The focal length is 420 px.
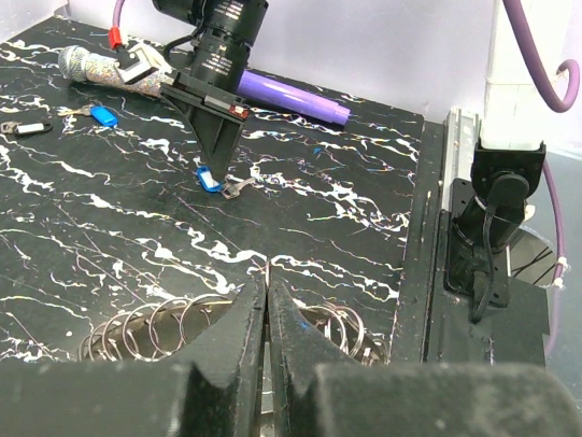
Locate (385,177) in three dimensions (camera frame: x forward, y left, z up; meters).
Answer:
(0.592, -0.130, 0.057)

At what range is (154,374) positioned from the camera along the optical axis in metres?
0.037

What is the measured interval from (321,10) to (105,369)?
719 mm

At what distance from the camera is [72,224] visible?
455 millimetres

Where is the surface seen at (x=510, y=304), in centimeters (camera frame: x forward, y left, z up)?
(47.2, -24.4, -9.5)

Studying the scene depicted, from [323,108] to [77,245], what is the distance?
0.396 m

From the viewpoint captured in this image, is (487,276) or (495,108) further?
(487,276)

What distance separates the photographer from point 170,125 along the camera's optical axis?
0.600 metres

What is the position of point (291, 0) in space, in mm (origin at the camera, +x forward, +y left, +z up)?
(669, 0, 339)

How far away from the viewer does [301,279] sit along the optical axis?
452mm

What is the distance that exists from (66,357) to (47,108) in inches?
15.51

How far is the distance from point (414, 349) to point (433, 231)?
0.558 ft

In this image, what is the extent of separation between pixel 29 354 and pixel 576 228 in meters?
0.663

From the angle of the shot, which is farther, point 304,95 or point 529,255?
point 304,95

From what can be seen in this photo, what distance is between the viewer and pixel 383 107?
2.360 ft

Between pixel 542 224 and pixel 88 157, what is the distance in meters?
0.603

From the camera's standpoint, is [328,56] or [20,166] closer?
[20,166]

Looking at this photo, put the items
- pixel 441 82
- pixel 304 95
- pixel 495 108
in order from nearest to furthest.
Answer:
pixel 495 108 < pixel 304 95 < pixel 441 82

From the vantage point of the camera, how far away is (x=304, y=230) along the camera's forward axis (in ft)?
1.643

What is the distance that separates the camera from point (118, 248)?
444 millimetres

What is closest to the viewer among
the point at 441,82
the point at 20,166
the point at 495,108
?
the point at 495,108

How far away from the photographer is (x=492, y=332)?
444 mm

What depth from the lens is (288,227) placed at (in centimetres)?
50.1
